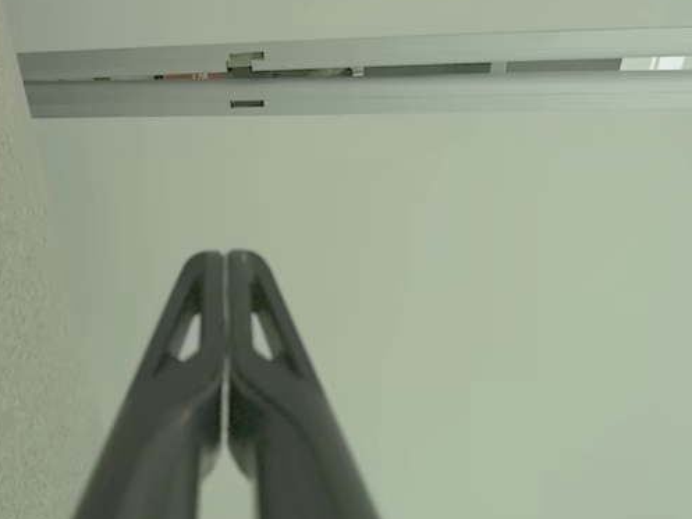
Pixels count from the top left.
Point [288, 217] appears at a camera distance of 743 mm.
Point [467, 106] sits 680 mm from the camera.
Measured point to point, point [153, 34] and point [528, 242] are 449 mm apart.
The z-distance from the camera to point [153, 34] is 603 mm.
The camera sees point [4, 148] at a depth of 331 mm.
Looking through the camera, point [369, 370] is about 887 mm away.
